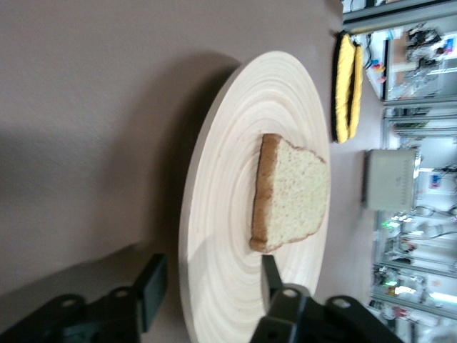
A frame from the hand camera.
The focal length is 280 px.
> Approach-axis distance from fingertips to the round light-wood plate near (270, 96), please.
about 0.117 meters
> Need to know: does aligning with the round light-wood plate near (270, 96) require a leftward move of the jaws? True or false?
false
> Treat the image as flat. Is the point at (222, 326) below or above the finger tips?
below
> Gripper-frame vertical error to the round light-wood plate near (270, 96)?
up by 0.129 meters
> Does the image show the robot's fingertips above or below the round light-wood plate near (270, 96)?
below
